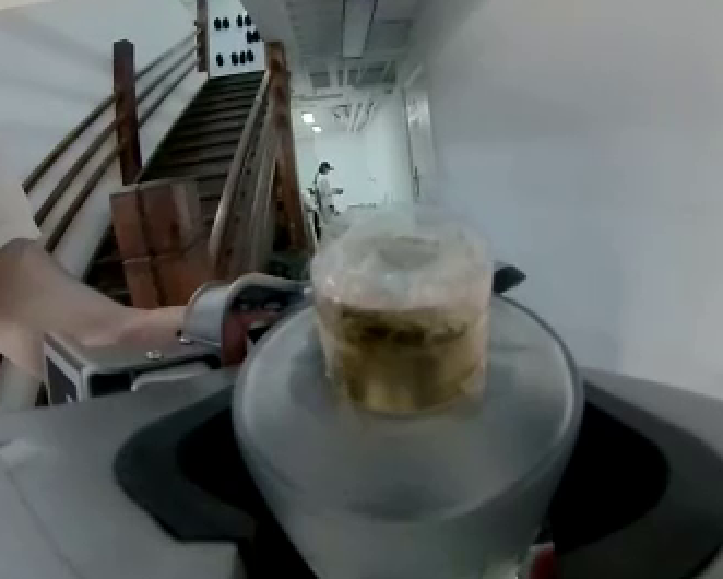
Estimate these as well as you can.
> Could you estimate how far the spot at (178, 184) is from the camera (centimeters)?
67.4 centimeters
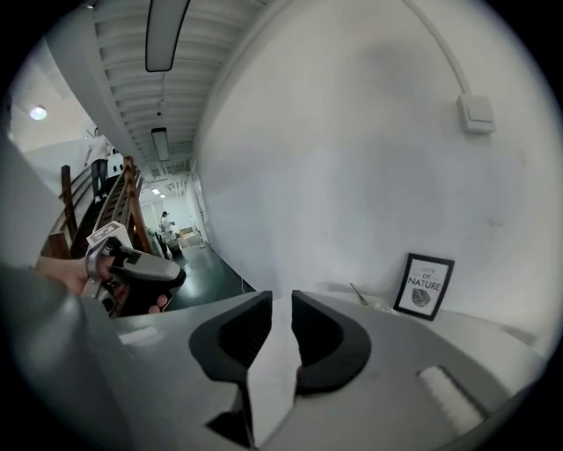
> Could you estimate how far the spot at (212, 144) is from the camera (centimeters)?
135.3 centimeters
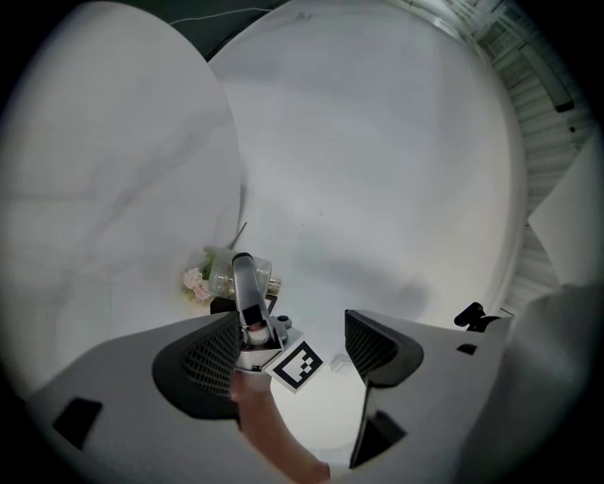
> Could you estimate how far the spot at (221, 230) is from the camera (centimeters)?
32.0 centimeters
